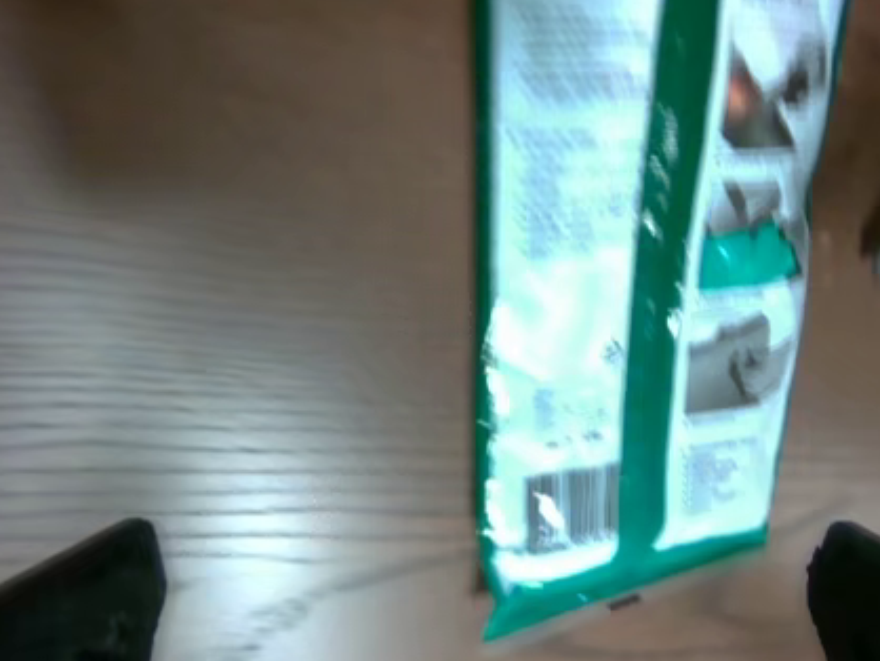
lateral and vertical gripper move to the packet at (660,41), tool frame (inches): 2.1 right / 2.2 up
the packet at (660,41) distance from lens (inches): 8.0
